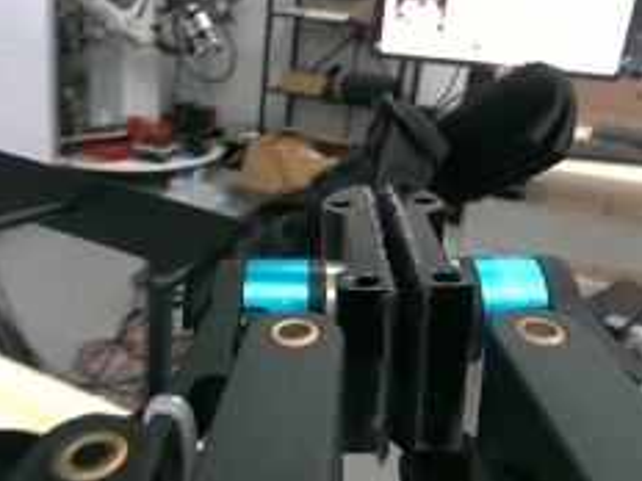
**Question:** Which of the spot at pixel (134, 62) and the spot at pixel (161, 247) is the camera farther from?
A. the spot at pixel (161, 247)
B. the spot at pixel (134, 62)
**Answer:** B.

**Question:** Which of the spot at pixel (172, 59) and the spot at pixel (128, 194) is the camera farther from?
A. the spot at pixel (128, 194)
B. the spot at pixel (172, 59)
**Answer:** B.

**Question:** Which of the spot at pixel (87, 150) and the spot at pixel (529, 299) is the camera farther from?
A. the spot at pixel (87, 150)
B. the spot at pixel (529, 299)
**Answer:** A.

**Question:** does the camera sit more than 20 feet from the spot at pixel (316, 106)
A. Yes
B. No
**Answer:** B.

